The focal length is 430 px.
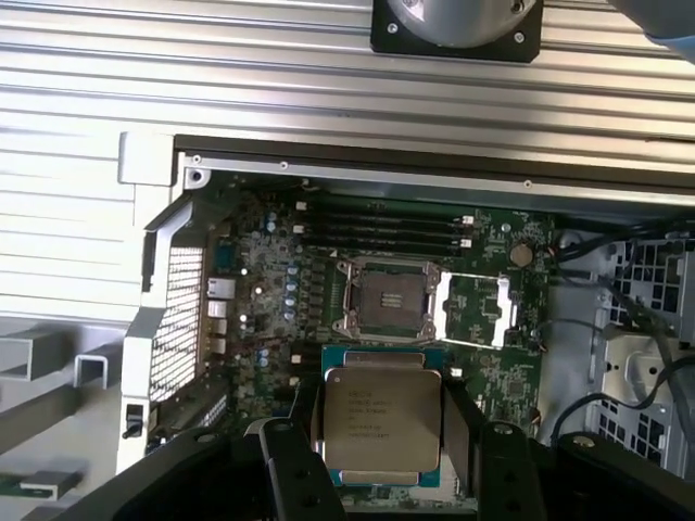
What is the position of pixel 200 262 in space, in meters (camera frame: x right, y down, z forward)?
(-0.122, -0.003, 0.354)

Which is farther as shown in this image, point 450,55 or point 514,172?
point 450,55

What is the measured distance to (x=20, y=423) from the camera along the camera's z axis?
0.35 m

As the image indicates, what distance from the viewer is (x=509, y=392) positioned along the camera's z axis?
39.7 cm

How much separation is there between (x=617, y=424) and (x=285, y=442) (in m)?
0.39

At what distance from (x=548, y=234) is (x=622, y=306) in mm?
88

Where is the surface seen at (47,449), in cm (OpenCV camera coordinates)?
(-29.9, 18.3, 42.1)

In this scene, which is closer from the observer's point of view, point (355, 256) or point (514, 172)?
point (514, 172)

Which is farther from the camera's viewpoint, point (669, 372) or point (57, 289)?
point (57, 289)

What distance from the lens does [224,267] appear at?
389 millimetres

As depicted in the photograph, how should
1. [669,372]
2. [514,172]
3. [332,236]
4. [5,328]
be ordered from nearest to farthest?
[514,172] < [669,372] < [332,236] < [5,328]

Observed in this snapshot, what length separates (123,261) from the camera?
41.9cm

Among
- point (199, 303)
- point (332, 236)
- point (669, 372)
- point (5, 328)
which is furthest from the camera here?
point (5, 328)

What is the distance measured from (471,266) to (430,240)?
1.77 inches

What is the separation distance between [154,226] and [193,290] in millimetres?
98

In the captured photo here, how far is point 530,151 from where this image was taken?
1.345ft

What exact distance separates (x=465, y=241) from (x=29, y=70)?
451 millimetres

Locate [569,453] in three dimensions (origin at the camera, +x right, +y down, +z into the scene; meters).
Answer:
(0.055, 0.047, 0.106)

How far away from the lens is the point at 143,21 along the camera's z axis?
0.41 meters

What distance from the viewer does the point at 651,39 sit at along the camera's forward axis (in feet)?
0.86

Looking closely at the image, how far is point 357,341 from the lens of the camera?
39.5cm

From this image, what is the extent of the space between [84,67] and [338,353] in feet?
1.40

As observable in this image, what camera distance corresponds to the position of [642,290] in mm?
357
